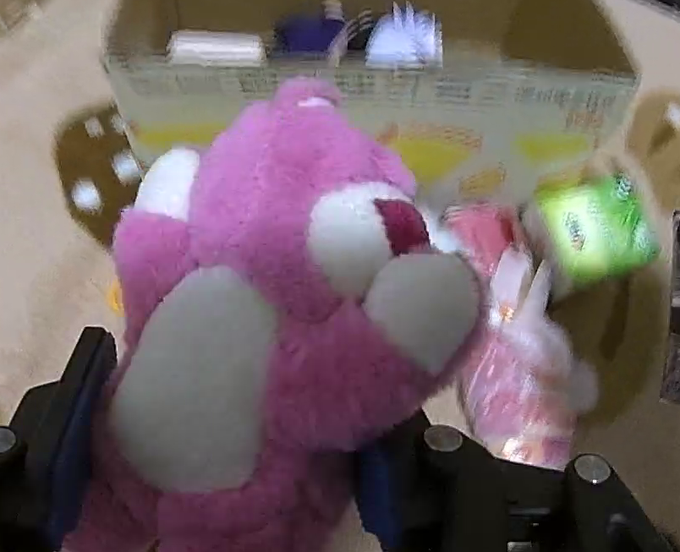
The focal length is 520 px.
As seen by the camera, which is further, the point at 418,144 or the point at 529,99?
the point at 418,144

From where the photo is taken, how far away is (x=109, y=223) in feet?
0.846

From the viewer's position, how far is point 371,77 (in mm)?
188

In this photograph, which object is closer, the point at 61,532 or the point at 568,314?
the point at 61,532

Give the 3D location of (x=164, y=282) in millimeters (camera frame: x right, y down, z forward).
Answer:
(-32, 2, 92)

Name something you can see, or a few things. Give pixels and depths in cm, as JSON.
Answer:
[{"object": "pink bear", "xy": [269, 297], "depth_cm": 8.5}]

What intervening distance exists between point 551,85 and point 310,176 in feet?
0.515

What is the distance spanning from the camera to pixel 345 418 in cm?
7.8

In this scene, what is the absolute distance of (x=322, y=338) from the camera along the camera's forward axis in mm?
80

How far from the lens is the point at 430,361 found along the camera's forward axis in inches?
3.07

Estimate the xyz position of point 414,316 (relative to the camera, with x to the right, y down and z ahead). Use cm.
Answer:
(1.1, 0.6, 7.8)

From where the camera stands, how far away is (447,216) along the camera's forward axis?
0.273 m

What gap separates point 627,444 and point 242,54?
290 mm

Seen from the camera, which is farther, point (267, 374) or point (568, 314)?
point (568, 314)

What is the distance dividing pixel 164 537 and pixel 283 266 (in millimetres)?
52

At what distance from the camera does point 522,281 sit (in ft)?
0.825

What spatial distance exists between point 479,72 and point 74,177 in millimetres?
223

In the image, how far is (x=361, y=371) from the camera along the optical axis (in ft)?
0.252
